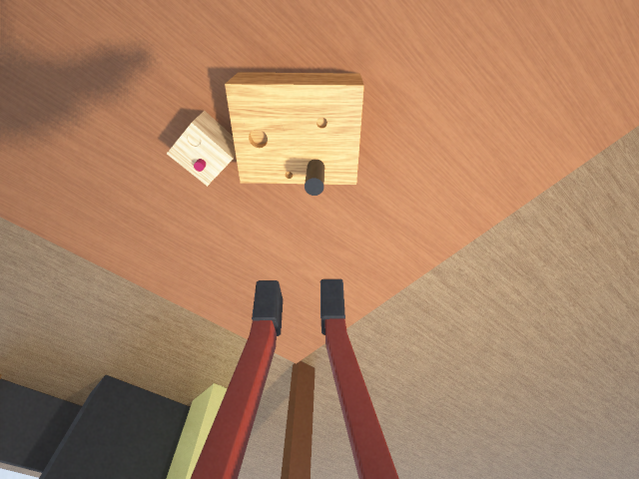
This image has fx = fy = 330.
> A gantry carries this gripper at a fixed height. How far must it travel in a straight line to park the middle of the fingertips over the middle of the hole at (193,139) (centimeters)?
About 16.6 centimeters
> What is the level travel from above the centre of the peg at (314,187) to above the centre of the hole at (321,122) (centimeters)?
About 5.5 centimeters
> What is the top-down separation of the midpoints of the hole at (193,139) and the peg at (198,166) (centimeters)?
About 3.1 centimeters
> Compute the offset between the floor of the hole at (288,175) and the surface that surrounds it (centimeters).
About 1.0 centimeters
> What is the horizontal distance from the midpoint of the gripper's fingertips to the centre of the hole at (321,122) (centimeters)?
About 2.6 centimeters
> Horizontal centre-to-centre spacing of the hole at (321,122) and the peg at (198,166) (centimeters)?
About 16.6 centimeters
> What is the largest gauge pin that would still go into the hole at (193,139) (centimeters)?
About 1.8 centimeters
